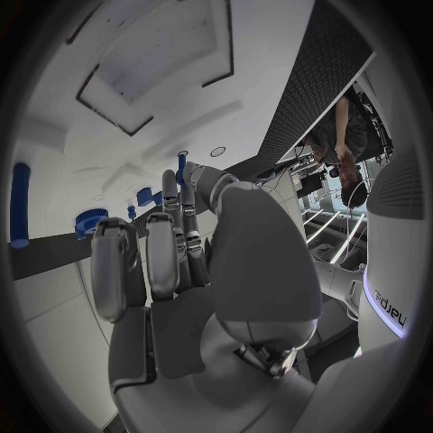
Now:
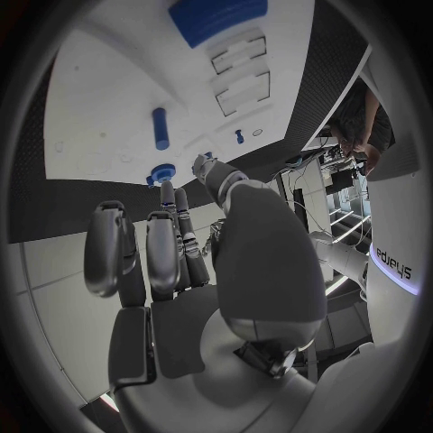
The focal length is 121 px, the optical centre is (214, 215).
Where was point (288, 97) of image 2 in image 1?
[269, 92]
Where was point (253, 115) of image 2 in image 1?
[205, 126]
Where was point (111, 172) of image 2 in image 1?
out of view
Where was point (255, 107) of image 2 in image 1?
[208, 110]
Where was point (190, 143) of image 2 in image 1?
[111, 185]
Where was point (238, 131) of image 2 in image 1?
[184, 155]
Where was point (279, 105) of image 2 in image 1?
[253, 105]
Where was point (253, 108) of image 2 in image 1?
[204, 112]
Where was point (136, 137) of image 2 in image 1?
out of view
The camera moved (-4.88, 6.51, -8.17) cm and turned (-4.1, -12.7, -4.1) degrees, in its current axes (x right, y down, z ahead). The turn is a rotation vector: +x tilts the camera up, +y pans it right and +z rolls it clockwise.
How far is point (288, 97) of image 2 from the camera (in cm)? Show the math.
In image 1: (269, 92)
Lens distortion: too large to triangulate
Estimated depth ≈ 14.9 cm
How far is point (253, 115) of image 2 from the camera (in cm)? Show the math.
In image 1: (205, 126)
Lens distortion: too large to triangulate
Estimated depth ≈ 18.1 cm
